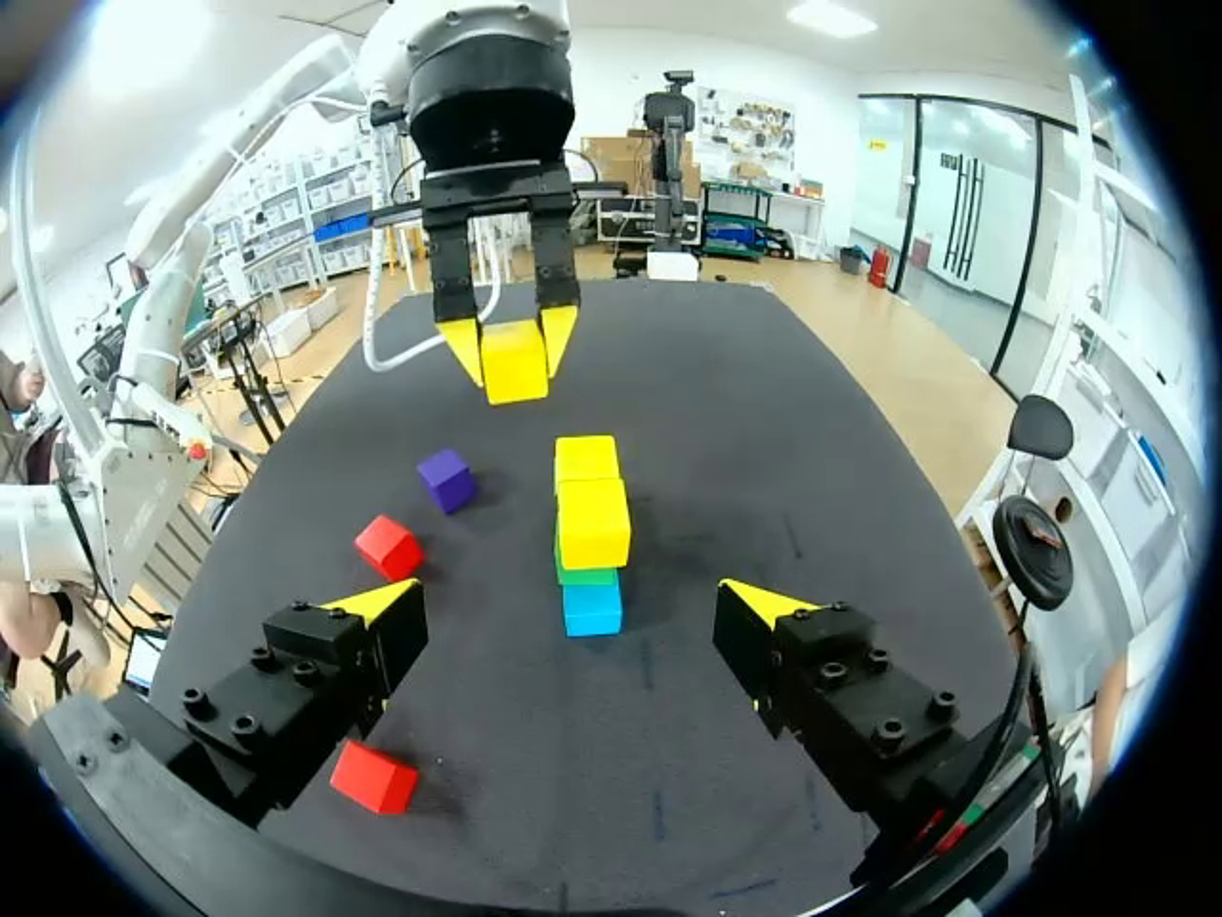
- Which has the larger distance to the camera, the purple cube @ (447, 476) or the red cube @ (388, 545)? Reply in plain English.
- The purple cube is farther.
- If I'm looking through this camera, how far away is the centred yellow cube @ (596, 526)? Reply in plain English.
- Maybe 167mm.
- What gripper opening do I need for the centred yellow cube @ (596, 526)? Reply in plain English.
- Just about 30mm.
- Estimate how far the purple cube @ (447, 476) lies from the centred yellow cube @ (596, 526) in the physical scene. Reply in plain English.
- It's about 149mm.
